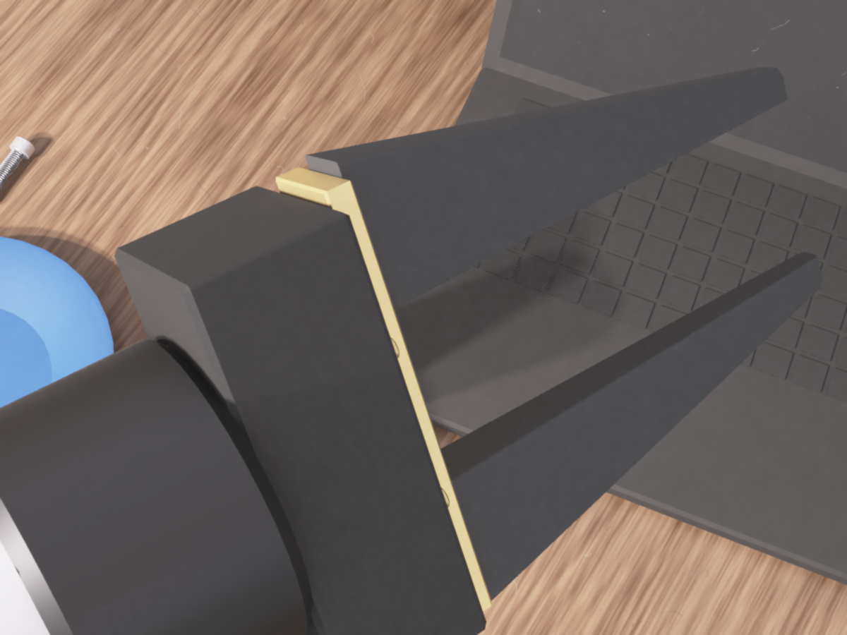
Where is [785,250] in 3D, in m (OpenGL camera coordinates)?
(0.197, 0.037, -0.717)

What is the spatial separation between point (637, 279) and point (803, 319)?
0.295ft

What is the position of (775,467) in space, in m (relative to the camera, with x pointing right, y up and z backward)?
(0.177, -0.076, -0.665)

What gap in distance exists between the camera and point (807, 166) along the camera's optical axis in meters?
0.73

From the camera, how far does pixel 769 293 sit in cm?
31.2

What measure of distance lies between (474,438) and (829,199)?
501 millimetres

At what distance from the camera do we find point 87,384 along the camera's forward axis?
234mm

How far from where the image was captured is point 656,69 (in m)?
0.73

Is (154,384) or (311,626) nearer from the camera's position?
(154,384)

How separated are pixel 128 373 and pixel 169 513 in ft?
0.10

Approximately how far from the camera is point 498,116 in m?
0.75

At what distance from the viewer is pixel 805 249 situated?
2.350 ft

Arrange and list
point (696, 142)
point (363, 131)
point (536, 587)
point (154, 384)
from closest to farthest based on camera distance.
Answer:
point (154, 384)
point (696, 142)
point (536, 587)
point (363, 131)

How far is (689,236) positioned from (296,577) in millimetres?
525

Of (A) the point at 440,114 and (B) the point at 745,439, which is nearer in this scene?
(B) the point at 745,439

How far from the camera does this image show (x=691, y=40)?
2.340 ft

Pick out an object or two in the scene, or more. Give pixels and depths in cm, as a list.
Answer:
- laptop [673, 262]: 71.4 cm

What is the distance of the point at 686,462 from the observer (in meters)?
0.67
